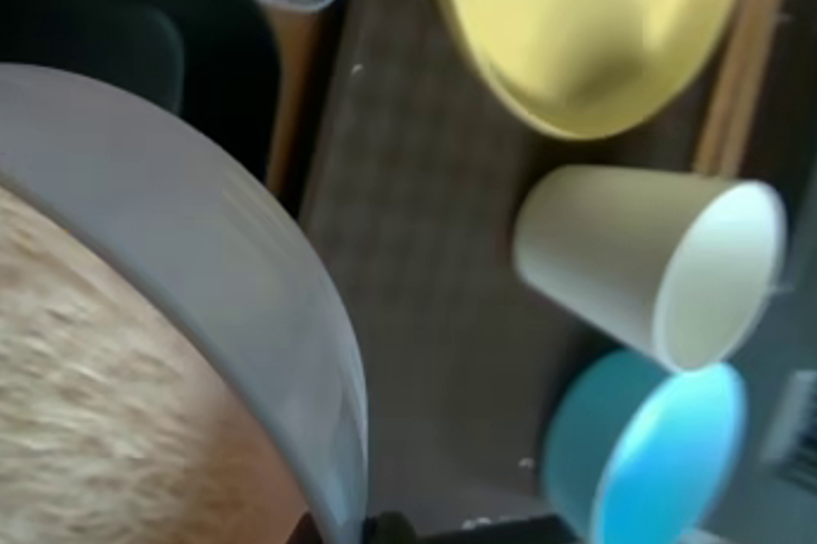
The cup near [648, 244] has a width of 3 inches.
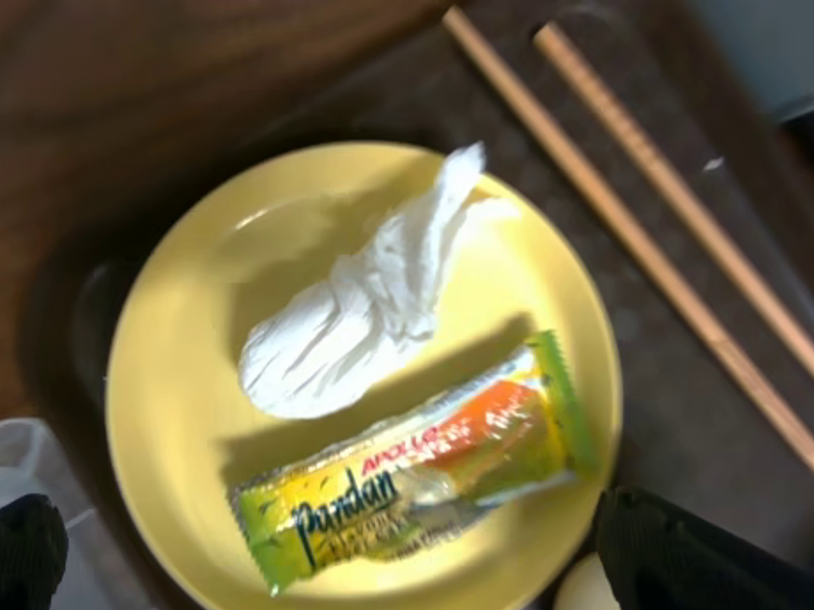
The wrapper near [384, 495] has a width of 2 inches.
